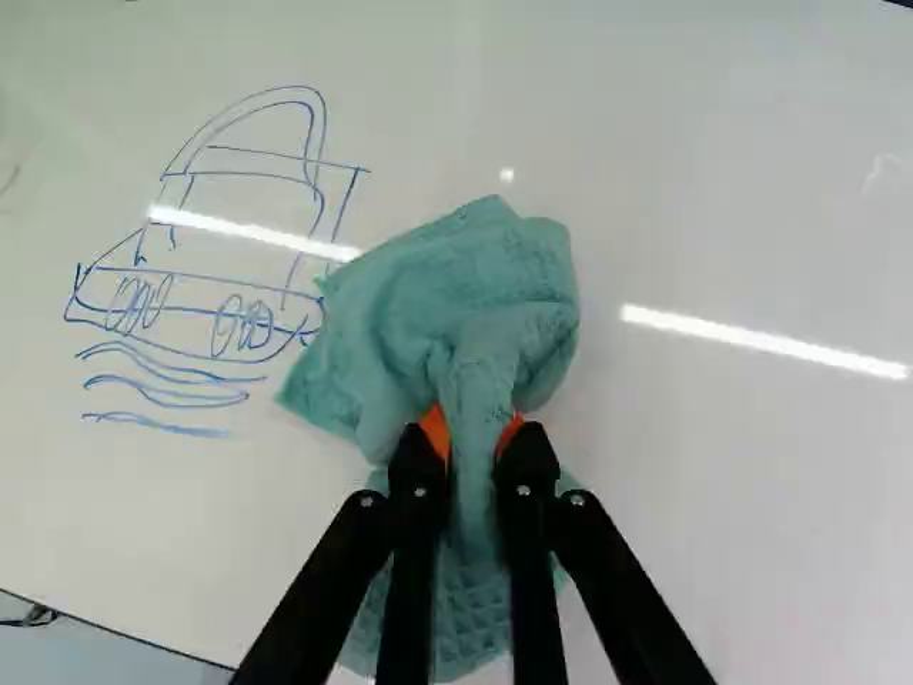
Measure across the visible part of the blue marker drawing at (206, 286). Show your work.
Real span ≈ 23.4 cm
Opposite edges: (89, 420), (323, 155)
Span in pixels = √((323 − 89)² + (420 − 155)²) = 354 px
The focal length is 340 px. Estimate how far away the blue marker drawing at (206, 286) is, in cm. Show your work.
Distance = focal length × real span ÷ span in pixels = 340 × 23.4 ÷ 354 = 22.5 cm
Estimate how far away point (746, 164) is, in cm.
24.2
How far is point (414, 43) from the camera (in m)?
0.267
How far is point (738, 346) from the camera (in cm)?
21.5
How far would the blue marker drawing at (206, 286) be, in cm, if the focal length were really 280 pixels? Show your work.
Distance = focal length × real span ÷ span in pixels = 280 × 23.4 ÷ 354 = 18.5 cm
